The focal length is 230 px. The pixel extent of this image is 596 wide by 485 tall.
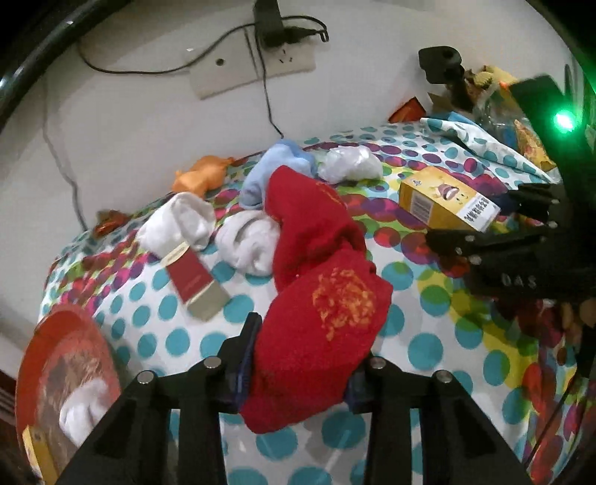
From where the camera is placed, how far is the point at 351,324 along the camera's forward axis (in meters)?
0.084

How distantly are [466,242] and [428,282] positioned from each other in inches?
1.63

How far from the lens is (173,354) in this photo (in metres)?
0.145

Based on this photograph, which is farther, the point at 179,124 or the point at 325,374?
the point at 179,124

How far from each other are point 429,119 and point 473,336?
1.001 feet

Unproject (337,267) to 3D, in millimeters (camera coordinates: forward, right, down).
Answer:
(106, 20, 4)

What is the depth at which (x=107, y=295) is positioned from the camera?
20.0 cm

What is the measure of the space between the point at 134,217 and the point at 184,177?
0.479 feet

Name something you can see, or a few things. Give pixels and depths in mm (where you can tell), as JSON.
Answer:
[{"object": "green lamp", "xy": [563, 121]}, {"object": "red sock", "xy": [320, 299], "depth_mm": 94}]

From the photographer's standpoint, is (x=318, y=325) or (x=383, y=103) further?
(x=383, y=103)

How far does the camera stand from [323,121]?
0.318 meters

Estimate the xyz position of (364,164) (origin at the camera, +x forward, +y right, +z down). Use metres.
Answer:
(0.208, 0.070, -0.093)

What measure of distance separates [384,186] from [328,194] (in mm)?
97

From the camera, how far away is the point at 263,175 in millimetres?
188

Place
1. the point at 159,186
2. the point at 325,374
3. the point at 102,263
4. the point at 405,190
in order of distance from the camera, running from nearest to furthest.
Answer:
the point at 325,374
the point at 405,190
the point at 102,263
the point at 159,186

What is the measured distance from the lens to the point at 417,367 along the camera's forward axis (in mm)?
111

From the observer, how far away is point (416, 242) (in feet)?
0.555

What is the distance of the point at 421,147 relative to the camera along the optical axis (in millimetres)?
269
